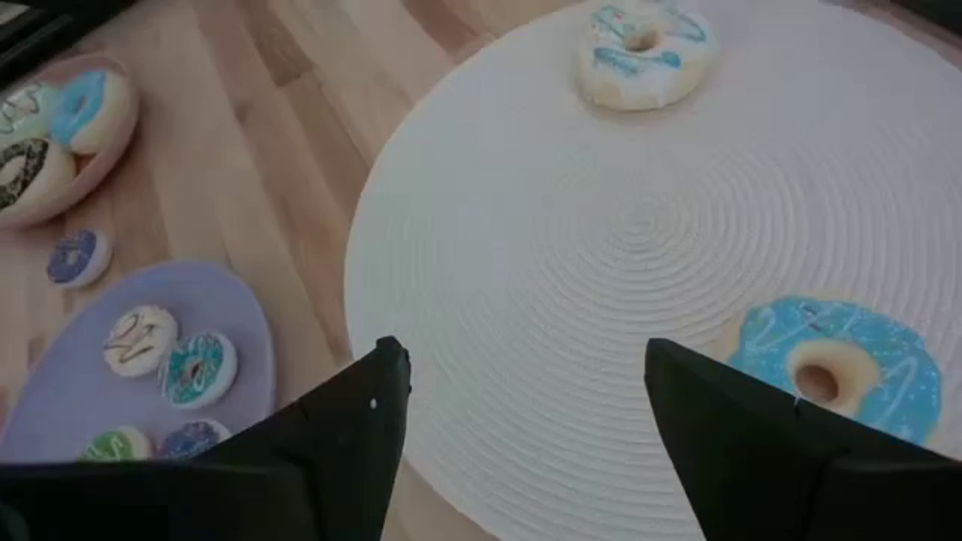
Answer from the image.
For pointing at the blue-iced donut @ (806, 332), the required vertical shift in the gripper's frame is down.
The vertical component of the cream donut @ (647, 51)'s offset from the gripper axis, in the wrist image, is 7.6 cm up.
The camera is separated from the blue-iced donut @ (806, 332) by 20.4 cm.
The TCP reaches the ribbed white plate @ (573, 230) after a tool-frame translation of 4.1 cm right, 2.3 cm down and 18.0 cm forward.
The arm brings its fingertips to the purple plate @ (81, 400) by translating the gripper 28.0 cm left, 13.9 cm down and 17.7 cm forward.
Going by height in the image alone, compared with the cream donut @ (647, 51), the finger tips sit lower.
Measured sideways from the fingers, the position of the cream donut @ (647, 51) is 8.5 cm right.
